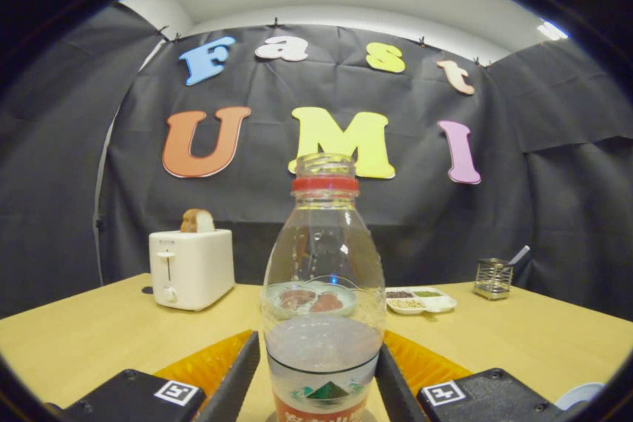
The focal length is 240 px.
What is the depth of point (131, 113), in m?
0.62
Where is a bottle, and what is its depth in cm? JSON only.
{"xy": [322, 292], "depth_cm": 9.8}
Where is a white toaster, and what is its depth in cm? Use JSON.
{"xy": [191, 255], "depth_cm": 38.4}
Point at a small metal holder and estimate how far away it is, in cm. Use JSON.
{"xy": [493, 277], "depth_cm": 47.2}
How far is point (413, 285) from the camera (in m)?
0.73
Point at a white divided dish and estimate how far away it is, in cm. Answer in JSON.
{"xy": [411, 300], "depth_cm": 45.4}
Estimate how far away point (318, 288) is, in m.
0.10
